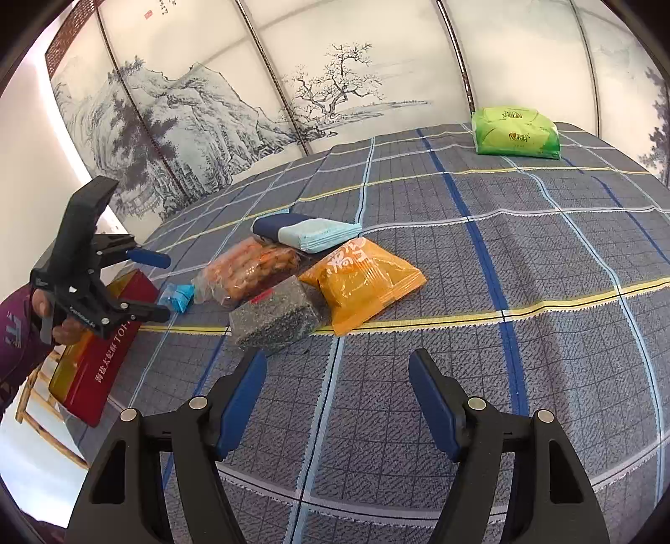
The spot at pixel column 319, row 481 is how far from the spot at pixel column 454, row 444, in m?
Approx. 0.081 metres
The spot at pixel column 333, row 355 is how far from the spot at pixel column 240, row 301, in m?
Approx. 0.118 metres
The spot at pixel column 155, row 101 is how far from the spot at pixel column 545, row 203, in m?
Approx. 1.046 metres
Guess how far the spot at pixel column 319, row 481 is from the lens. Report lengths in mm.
Approx. 102 millimetres
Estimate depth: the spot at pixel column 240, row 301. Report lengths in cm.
Approx. 23.1 centimetres
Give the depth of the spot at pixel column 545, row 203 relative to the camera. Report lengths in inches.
Approx. 7.3 inches
